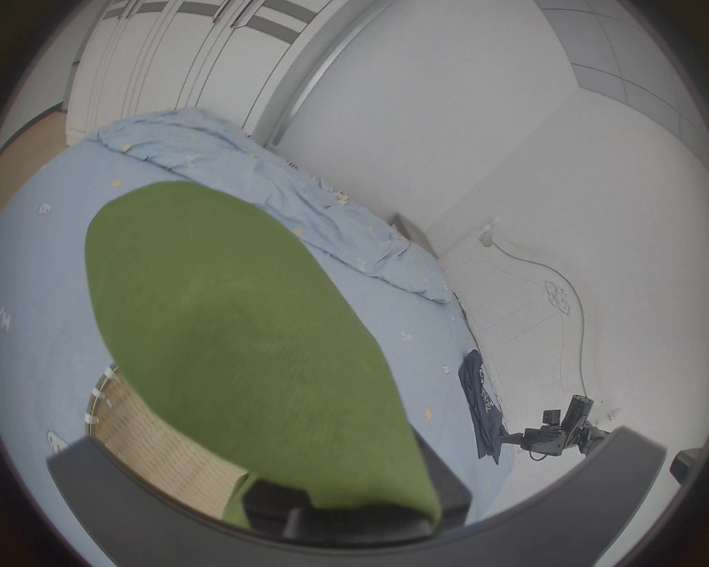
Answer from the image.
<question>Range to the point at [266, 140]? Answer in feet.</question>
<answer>3.5</answer>
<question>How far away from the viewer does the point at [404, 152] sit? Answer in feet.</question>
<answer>4.3</answer>
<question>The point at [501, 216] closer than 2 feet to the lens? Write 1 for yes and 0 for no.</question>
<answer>0</answer>
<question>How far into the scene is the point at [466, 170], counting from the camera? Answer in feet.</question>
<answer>4.6</answer>
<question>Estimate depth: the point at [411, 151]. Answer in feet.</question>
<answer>4.2</answer>
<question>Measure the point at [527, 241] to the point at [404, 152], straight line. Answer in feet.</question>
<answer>3.6</answer>
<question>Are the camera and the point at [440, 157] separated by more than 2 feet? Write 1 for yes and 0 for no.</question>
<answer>1</answer>
